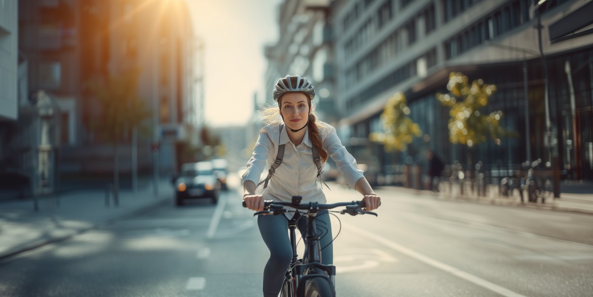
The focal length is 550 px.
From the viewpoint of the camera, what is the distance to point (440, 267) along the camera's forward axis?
23.5 feet

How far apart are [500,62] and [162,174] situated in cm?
4143

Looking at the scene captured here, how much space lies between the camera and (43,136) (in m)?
18.3

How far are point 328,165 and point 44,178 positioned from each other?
26.0m

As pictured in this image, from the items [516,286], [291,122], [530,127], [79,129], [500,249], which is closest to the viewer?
[291,122]

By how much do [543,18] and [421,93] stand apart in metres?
25.8

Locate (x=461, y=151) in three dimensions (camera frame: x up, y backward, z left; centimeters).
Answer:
(-19, -3278, -973)

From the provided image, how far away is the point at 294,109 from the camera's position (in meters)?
3.87

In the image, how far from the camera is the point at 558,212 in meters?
13.7

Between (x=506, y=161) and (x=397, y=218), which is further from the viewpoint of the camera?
(x=506, y=161)

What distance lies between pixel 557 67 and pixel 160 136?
1448 inches

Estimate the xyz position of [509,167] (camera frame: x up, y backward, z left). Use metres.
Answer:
(-0.75, -21.97, -8.42)

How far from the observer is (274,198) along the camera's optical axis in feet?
13.3

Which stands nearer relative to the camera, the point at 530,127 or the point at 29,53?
the point at 29,53

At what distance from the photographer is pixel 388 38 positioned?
4791cm

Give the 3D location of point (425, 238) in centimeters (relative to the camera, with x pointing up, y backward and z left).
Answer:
(-165, -1012, -235)

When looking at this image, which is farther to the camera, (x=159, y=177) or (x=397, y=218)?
(x=159, y=177)

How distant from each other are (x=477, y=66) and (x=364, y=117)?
1040 inches

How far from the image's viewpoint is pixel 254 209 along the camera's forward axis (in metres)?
3.54

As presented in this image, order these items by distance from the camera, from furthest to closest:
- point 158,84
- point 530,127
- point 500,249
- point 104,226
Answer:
point 158,84, point 530,127, point 104,226, point 500,249

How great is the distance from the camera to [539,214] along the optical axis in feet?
46.4

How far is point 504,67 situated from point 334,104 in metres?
49.5

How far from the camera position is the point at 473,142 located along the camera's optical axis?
24.8 metres
